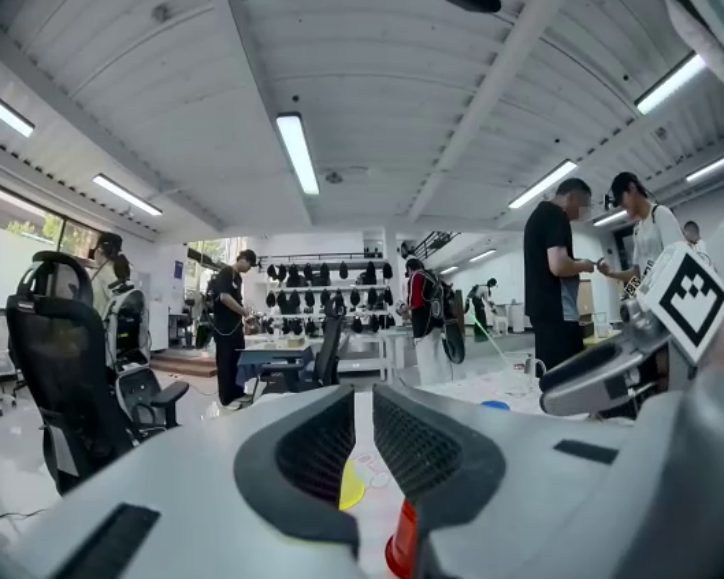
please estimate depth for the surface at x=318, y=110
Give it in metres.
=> 1.569 metres
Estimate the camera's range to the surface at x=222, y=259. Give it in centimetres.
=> 473.0 centimetres
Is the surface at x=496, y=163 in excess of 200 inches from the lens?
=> No
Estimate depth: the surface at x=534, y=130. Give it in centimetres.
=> 159.5 centimetres
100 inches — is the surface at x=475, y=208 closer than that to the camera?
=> No
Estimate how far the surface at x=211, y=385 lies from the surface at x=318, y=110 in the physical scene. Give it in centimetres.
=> 368.6 centimetres
